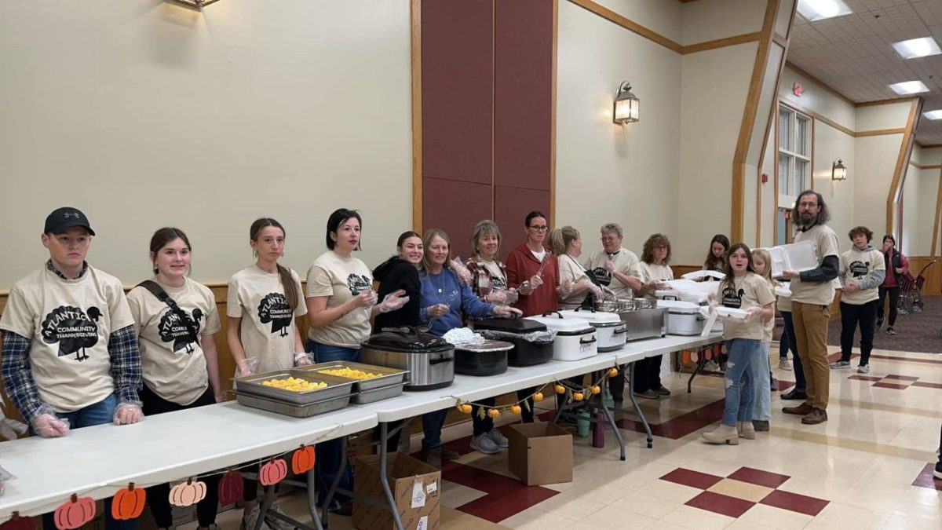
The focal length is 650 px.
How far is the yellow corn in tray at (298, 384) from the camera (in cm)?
237.1
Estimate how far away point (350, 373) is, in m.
2.587
